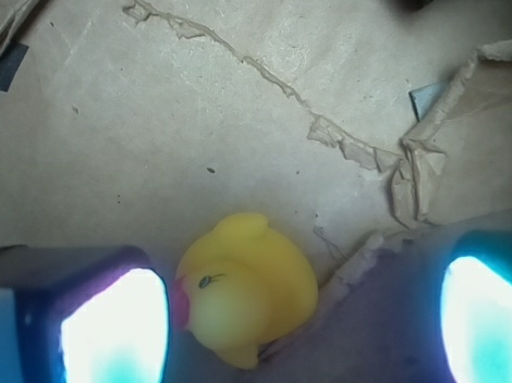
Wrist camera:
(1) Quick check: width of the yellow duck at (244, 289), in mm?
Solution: ~30 mm
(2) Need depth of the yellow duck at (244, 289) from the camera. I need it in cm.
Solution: ~7.3 cm
